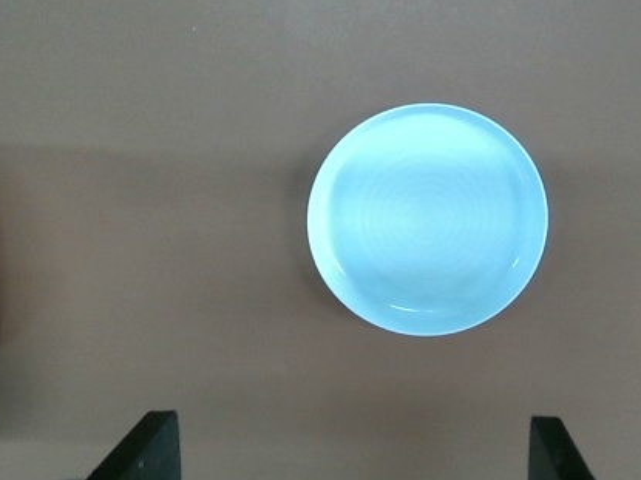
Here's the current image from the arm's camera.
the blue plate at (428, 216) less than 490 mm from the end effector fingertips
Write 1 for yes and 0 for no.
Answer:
1
